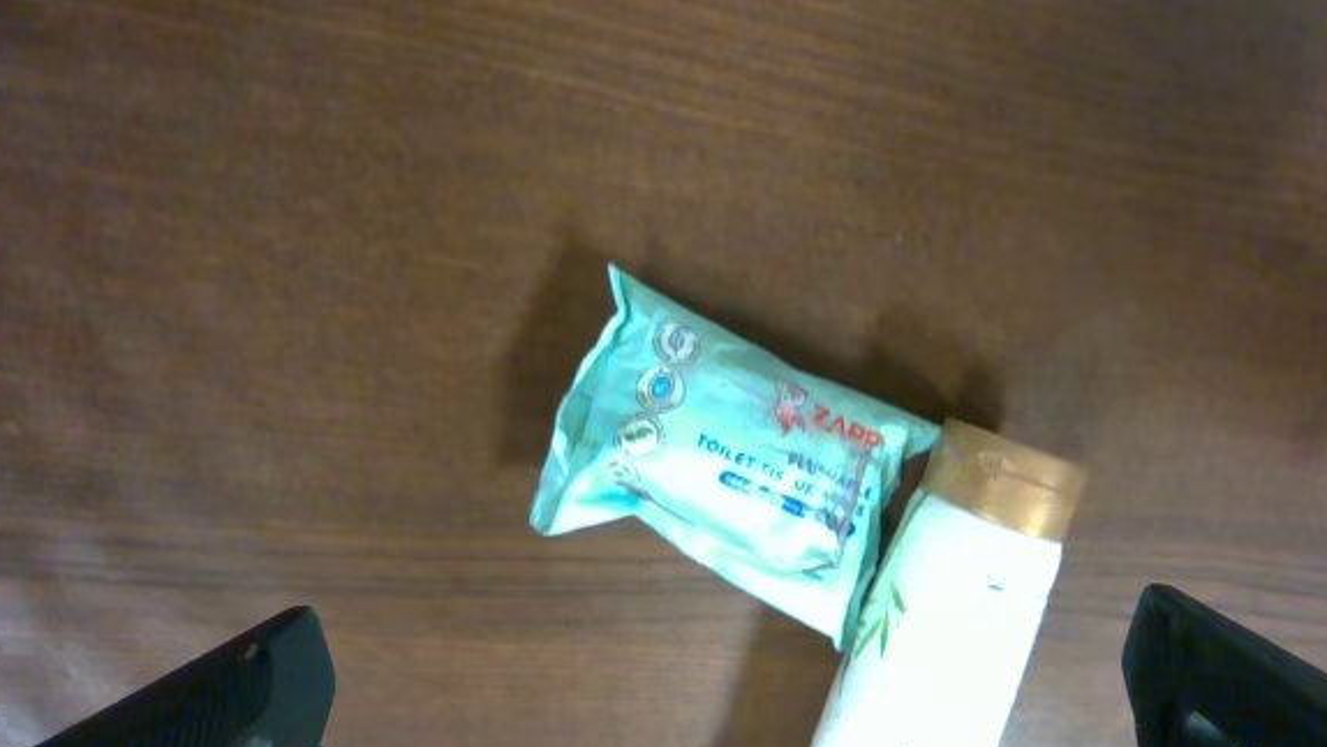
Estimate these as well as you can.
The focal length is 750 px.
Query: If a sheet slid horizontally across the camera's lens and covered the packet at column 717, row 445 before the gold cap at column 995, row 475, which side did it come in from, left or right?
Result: left
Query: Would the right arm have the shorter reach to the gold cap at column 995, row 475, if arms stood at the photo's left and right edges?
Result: yes
